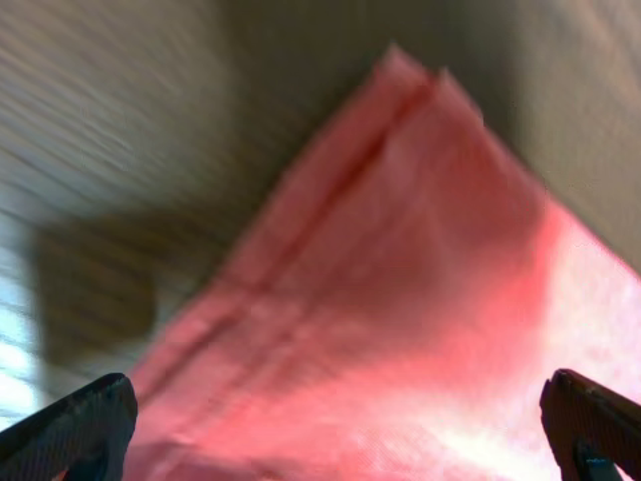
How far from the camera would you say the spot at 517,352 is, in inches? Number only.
6.2
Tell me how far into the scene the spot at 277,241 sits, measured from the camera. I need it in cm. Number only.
12.4
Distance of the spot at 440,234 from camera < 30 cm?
yep
